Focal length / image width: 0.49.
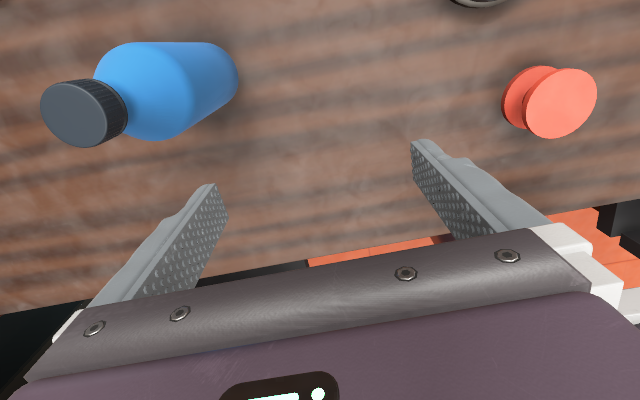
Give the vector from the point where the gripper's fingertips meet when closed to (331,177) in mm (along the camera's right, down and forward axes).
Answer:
(17, -18, 224)

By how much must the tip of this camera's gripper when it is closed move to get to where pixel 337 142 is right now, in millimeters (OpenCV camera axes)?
(24, -59, 204)

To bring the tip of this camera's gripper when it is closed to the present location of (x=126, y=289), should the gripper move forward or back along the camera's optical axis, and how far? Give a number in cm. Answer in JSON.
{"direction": "back", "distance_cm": 8.1}

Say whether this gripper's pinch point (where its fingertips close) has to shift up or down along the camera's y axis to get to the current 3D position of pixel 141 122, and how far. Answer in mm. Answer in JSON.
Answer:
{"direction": "up", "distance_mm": 37}

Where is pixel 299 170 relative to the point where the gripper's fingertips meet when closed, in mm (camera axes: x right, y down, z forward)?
(-23, -27, 219)

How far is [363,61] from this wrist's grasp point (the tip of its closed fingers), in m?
0.22

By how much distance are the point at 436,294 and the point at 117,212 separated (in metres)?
0.47

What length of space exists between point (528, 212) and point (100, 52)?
41.9 cm

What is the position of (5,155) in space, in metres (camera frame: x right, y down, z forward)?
(-0.384, -0.054, 0.394)

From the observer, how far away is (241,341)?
6.1cm

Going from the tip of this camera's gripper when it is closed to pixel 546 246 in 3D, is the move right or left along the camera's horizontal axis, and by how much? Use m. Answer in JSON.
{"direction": "right", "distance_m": 0.049}

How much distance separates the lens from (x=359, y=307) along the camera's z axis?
62mm

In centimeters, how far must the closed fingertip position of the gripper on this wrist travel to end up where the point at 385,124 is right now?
22.5

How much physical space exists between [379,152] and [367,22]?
142mm

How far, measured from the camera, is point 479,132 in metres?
0.39

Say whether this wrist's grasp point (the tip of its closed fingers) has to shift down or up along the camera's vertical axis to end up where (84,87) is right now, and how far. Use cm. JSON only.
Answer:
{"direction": "up", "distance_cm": 4.3}

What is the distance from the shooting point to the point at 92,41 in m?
0.34

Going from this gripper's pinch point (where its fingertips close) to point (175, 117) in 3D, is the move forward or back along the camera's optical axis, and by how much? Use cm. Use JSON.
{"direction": "forward", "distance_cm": 3.1}

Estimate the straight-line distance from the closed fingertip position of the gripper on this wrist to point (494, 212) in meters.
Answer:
0.10

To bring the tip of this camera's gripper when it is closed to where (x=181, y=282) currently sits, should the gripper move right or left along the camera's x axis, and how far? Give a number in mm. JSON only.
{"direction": "left", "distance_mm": 52}
